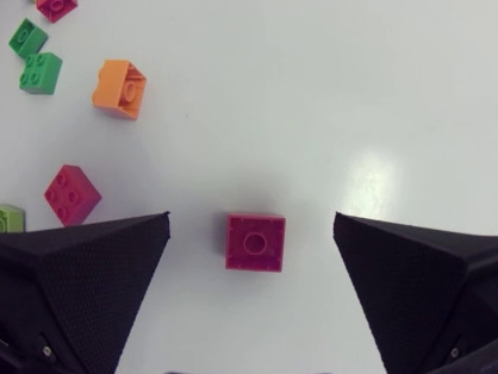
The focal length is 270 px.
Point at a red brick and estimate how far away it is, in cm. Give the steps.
Pixel: (255, 242)
Edge pixels: (225, 241), (284, 244)
Size in pixels = √((284 - 225)² + (244 - 241)²) = 59 px
Actual size ≈ 3.3 cm
Distance = focal length × actual size / size in pixels = 270 × 3.3 / 59 = 15.1 cm
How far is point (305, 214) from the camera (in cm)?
16.8
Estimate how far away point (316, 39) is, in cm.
18.2
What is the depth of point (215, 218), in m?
0.167
